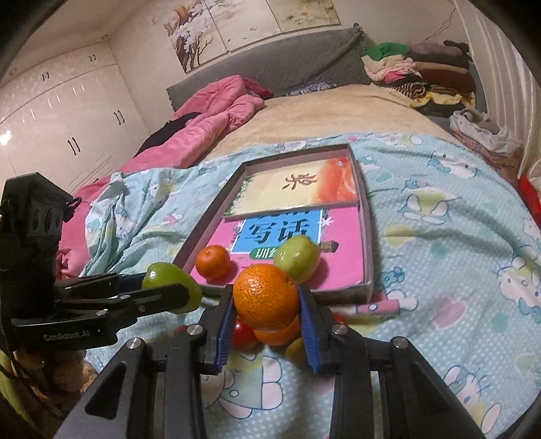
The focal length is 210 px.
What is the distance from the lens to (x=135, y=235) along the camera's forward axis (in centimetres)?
40.8

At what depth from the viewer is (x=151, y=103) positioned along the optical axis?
79.28 inches

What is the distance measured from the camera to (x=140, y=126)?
7.194ft

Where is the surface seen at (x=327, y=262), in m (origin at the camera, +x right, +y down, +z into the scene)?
(0.060, 0.026, 0.205)

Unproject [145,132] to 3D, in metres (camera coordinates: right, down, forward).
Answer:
(-1.746, -1.483, 2.293)

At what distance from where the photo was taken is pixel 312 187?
29.8 centimetres

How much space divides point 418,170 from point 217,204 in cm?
34.6

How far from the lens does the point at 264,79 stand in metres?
1.566

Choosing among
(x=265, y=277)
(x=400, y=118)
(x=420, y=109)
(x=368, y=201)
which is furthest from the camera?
(x=420, y=109)

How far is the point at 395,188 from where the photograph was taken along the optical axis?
241mm

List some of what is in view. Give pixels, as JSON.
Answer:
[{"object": "bed", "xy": [456, 270]}]

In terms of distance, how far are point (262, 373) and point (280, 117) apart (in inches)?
36.99

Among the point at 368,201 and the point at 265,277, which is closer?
the point at 265,277

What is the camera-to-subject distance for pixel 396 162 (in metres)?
0.297

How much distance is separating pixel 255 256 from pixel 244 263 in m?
0.015

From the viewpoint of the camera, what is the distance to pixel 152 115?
213.4 centimetres

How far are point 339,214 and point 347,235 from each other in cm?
3.8

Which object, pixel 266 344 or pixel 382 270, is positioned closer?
pixel 266 344
